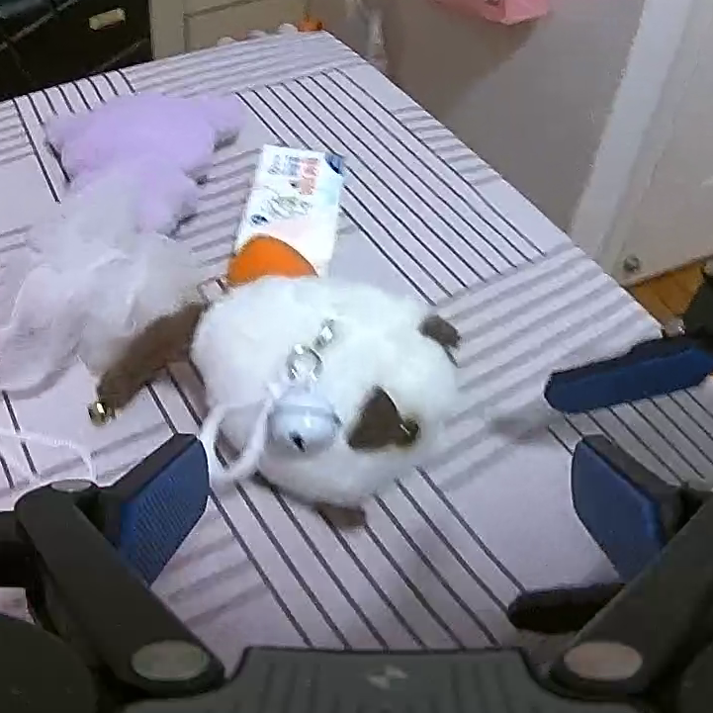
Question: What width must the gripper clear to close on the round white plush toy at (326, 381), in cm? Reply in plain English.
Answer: The round white plush toy at (326, 381) is roughly 8 cm across.

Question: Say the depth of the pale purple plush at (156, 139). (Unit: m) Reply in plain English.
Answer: In this image, the depth of the pale purple plush at (156, 139) is roughly 0.34 m.

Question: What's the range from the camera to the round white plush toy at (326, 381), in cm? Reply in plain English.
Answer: Looking through the camera, the round white plush toy at (326, 381) is about 22 cm away.

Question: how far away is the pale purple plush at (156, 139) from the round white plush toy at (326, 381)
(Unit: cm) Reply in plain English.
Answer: Measured in 3D, the distance from the round white plush toy at (326, 381) to the pale purple plush at (156, 139) is 18 cm.

